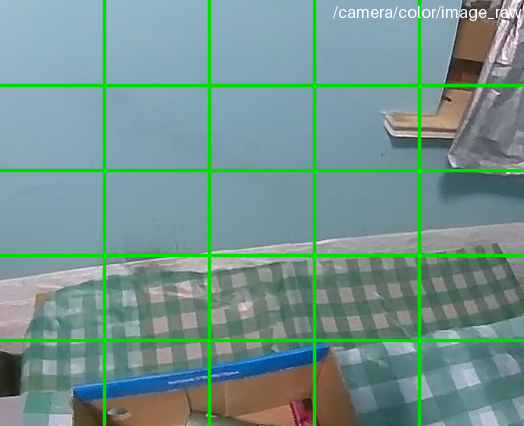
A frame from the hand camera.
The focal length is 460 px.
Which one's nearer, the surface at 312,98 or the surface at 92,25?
surface at 92,25
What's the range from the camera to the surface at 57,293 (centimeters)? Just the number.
90.7
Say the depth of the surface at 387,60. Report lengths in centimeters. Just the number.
71.9
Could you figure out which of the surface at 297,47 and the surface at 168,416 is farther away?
surface at 297,47
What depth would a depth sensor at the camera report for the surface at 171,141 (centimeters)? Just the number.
75.8
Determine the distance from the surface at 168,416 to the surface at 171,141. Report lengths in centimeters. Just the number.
48.5
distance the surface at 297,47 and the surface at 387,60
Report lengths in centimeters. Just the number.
15.6
